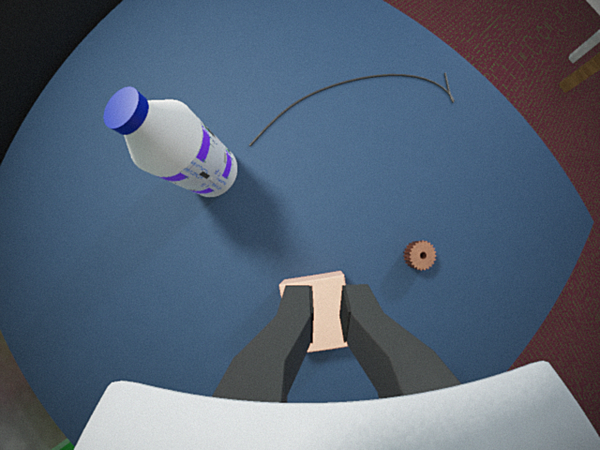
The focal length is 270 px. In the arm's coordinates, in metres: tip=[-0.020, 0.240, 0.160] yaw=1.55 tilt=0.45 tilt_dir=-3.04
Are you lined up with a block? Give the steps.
Block: pixel (323, 308)
Going straight down, the gripper lands at: (321, 265)
Gap right in the image ≈ 0.002 m
Gap up in the image ≈ -0.038 m
Image right, in the arm's axes = (cos(yaw), sin(yaw)) = (cos(1.55), sin(1.55)) = (0.021, 1.000)
Image up, in the arm's axes = (-sin(yaw), cos(yaw)) = (-1.000, 0.021)
Move = gap right * image right + gap up * image up = 0.002 * (0.021, 1.000) + (-0.038) * (-1.000, 0.021) = (0.038, 0.001) m
Target = tip + move = (-0.020, 0.240) + (0.038, 0.001) = (0.018, 0.241) m
Length of the move = sqrt(0.038^2 + 0.001^2) = 0.038 m
Lined up (within 0.02 m)? 0.038 >= 0.02, so no
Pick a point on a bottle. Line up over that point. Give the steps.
Bottle: pixel (172, 142)
Going straight down, the gripper lands at: (321, 265)
Gap right in the image ≈ -0.106 m
Gap up in the image ≈ 0.094 m
Image right, in the arm's axes = (cos(yaw), sin(yaw)) = (cos(1.55), sin(1.55)) = (0.021, 1.000)
Image up, in the arm's axes = (-sin(yaw), cos(yaw)) = (-1.000, 0.021)
Move = gap right * image right + gap up * image up = -0.106 * (0.021, 1.000) + 0.094 * (-1.000, 0.021) = (-0.096, -0.104) m
Target = tip + move = (-0.020, 0.240) + (-0.096, -0.104) = (-0.116, 0.136) m
Length of the move = sqrt((-0.096)^2 + (-0.104)^2) = 0.142 m
Lined up already (within 0.02 m)? 0.142 >= 0.02, so no
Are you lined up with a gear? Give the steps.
Gear: pixel (414, 255)
Going straight down, the gripper lands at: (321, 265)
Gap right in the image ≈ 0.096 m
Gap up in the image ≈ 0.010 m
Image right, in the arm's axes = (cos(yaw), sin(yaw)) = (cos(1.55), sin(1.55)) = (0.021, 1.000)
Image up, in the arm's axes = (-sin(yaw), cos(yaw)) = (-1.000, 0.021)
Move = gap right * image right + gap up * image up = 0.096 * (0.021, 1.000) + 0.010 * (-1.000, 0.021) = (-0.008, 0.096) m
Target = tip + move = (-0.020, 0.240) + (-0.008, 0.096) = (-0.028, 0.336) m
Length of the move = sqrt((-0.008)^2 + 0.096^2) = 0.096 m
Lined up (within 0.02 m)? 0.096 >= 0.02, so no
